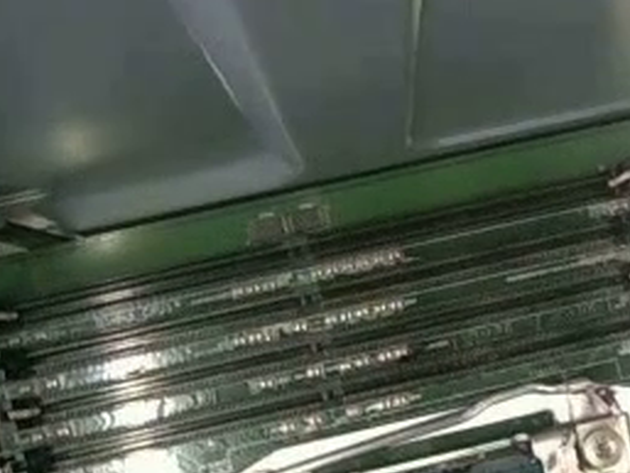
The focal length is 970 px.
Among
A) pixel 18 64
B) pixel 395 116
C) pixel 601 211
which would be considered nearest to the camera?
pixel 18 64

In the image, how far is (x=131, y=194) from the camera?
208 mm

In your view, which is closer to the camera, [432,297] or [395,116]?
[395,116]

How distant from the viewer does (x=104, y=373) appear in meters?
0.214

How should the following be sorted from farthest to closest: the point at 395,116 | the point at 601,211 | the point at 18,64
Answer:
the point at 601,211
the point at 395,116
the point at 18,64

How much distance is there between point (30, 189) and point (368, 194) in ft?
0.221

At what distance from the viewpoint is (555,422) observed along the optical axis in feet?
0.661

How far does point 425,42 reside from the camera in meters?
0.141

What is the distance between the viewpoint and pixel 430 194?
8.34 inches

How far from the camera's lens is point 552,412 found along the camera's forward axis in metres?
0.202

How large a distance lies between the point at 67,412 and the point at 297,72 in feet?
0.340

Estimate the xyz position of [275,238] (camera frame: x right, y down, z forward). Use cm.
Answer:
(-0.8, 0.1, 21.4)

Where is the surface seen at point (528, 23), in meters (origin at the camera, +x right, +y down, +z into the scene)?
(0.031, -0.031, 0.141)

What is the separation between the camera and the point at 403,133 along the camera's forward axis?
193mm

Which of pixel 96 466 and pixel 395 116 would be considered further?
pixel 96 466

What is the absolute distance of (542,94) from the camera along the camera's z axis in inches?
7.24

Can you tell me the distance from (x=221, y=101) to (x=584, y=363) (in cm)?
10.0

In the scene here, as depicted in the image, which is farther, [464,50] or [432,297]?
[432,297]

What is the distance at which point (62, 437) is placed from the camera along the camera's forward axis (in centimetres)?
21.2

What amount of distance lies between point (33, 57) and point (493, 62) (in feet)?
0.227

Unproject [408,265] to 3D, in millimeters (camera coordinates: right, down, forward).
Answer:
(20, 6, 210)

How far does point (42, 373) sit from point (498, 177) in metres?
0.105

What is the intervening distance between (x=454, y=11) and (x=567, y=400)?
0.104m
